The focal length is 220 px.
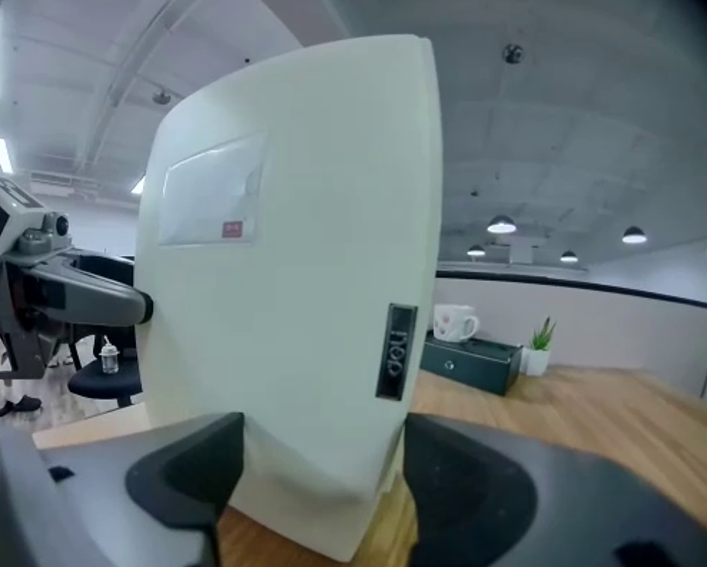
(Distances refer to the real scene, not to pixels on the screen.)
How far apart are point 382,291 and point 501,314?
0.681m

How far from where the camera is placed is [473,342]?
494 millimetres

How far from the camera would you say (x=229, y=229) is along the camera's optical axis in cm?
8.6

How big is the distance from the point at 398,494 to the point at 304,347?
19.2 centimetres

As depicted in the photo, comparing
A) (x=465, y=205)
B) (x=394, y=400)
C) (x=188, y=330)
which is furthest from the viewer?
(x=465, y=205)

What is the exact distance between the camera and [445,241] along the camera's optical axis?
227.48 inches

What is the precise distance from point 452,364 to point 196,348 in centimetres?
47.9

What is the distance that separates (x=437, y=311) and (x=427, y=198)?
51.4cm

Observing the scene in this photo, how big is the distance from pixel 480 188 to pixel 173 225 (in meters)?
4.949

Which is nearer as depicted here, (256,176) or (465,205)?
(256,176)

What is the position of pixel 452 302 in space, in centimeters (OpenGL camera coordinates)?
(30.6, -5.5, -64.2)

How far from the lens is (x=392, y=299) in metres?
0.071

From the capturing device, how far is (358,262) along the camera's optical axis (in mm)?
74

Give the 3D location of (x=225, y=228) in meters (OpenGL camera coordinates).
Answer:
(-0.057, 0.026, -0.087)

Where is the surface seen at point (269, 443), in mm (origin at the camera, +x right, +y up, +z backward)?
(-36, -72, -77)

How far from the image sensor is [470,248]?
582.6 cm

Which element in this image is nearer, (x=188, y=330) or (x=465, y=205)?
(x=188, y=330)

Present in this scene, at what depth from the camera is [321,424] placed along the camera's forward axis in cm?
7.3

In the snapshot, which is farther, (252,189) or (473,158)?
(473,158)

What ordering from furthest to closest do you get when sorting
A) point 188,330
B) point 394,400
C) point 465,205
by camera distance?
point 465,205
point 188,330
point 394,400

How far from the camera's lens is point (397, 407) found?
6.9 cm

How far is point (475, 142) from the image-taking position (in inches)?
114.53

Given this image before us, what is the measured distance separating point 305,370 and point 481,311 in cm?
67.3
